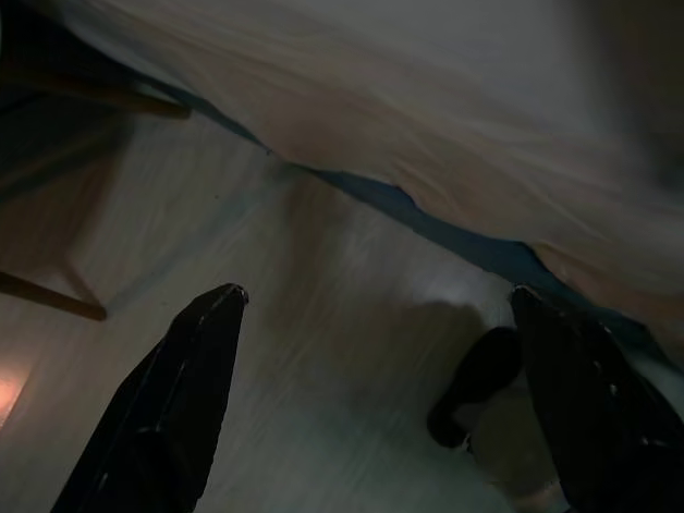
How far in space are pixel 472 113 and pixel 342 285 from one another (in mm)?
433

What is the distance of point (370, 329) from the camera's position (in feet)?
2.02

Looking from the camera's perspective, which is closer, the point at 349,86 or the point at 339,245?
the point at 349,86

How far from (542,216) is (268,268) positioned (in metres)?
0.44

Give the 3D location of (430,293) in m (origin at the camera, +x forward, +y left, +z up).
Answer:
(0.608, -0.121, -0.050)

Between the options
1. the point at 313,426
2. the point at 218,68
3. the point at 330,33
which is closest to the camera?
the point at 330,33

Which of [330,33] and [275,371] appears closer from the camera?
[330,33]

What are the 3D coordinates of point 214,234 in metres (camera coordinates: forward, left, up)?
(0.650, 0.187, 0.032)

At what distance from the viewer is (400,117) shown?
244 mm

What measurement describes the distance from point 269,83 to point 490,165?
15.8 cm

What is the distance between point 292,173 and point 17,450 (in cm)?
56.1

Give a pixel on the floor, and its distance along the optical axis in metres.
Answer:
(320, 352), 0.620 metres

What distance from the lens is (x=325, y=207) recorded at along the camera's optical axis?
0.64m

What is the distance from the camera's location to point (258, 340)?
63.0 centimetres

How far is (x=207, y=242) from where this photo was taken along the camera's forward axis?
25.57 inches

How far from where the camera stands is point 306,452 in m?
0.60

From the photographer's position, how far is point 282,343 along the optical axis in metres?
0.63

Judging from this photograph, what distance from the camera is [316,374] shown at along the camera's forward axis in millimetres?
617
